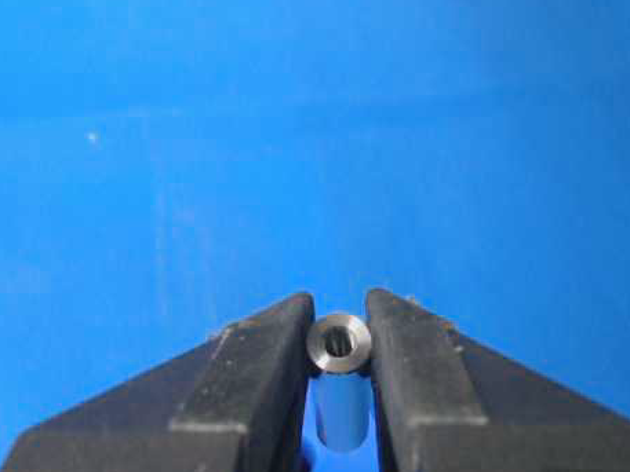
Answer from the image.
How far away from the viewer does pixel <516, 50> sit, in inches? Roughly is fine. 14 in
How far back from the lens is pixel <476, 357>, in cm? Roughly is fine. 11 cm
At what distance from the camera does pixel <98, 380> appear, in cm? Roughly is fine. 26 cm
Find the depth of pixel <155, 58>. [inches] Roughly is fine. 13 in
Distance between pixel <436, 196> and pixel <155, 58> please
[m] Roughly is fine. 0.12 m
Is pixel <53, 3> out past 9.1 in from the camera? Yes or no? yes
